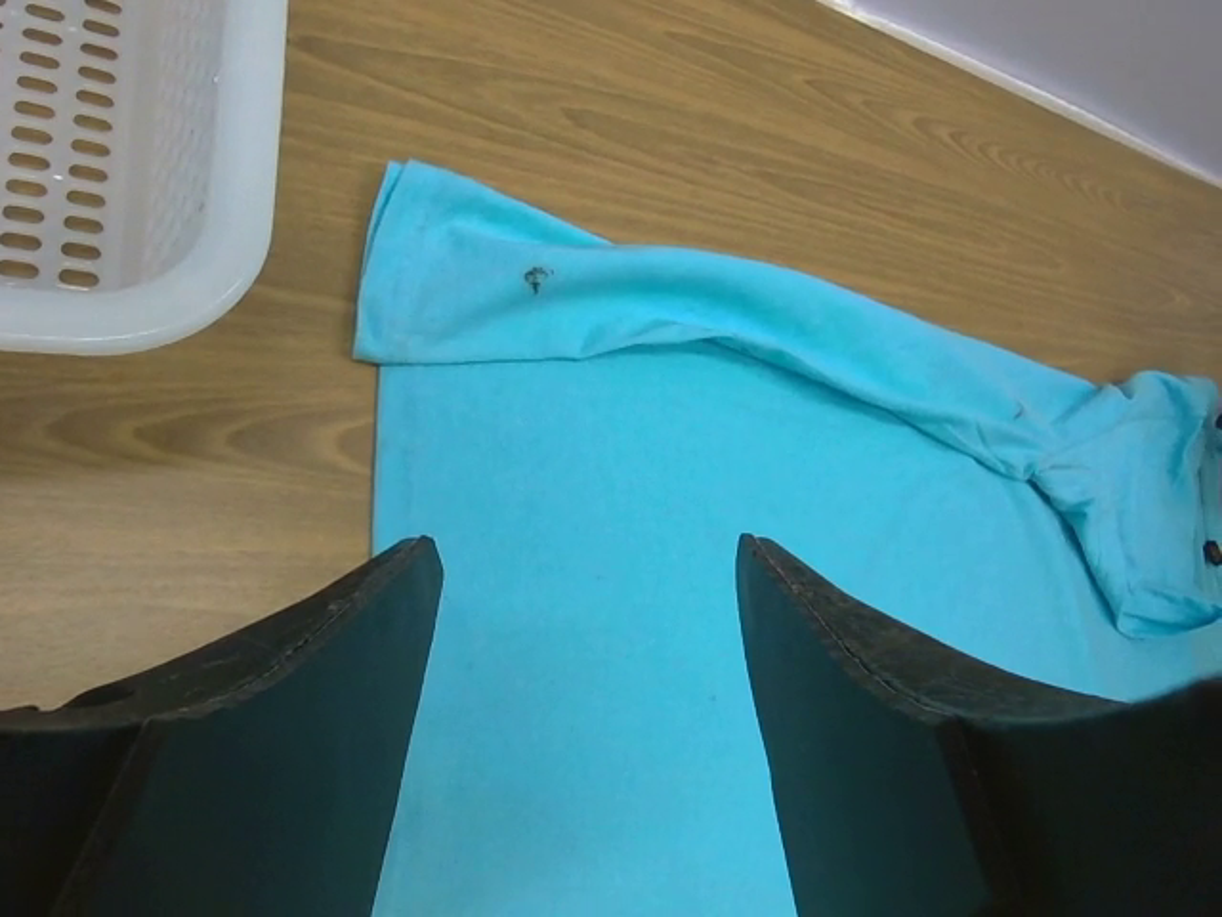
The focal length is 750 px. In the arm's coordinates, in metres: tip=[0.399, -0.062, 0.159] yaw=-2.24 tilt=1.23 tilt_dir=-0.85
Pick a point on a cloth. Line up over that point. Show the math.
Cloth: pixel (1024, 511)
Going straight down, the gripper lands at: (423, 619)
Offset right in the image ≈ 0.353 m
Offset up in the image ≈ 0.078 m
Image right, in the arm's axes = (cos(yaw), sin(yaw)) = (cos(-2.24), sin(-2.24)) = (-0.620, -0.784)
Image up, in the arm's axes = (-sin(yaw), cos(yaw)) = (0.784, -0.620)
Move = offset right · image right + offset up · image up = 0.353 · (-0.620, -0.784) + 0.078 · (0.784, -0.620) = (-0.158, -0.325) m
New position = tip + move = (0.399, -0.062) + (-0.158, -0.325) = (0.241, -0.387) m
Distance to move = √((-0.158)² + (-0.325)²) = 0.361 m
Lined up before moving (within 0.02 m)? 0.361 ≥ 0.02, so no
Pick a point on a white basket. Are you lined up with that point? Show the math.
White basket: pixel (138, 104)
Going straight down, the gripper lands at: (423, 619)
Offset right in the image ≈ -0.116 m
Offset up in the image ≈ 0.172 m
Image right, in the arm's axes = (cos(yaw), sin(yaw)) = (cos(-2.24), sin(-2.24)) = (-0.620, -0.784)
Image up, in the arm's axes = (-sin(yaw), cos(yaw)) = (0.784, -0.620)
Move = offset right · image right + offset up · image up = -0.116 · (-0.620, -0.784) + 0.172 · (0.784, -0.620) = (0.207, -0.016) m
New position = tip + move = (0.399, -0.062) + (0.207, -0.016) = (0.606, -0.078) m
Distance to move = √(0.207² + (-0.016)²) = 0.208 m
Lined up (within 0.02 m)? 0.208 ≥ 0.02, so no
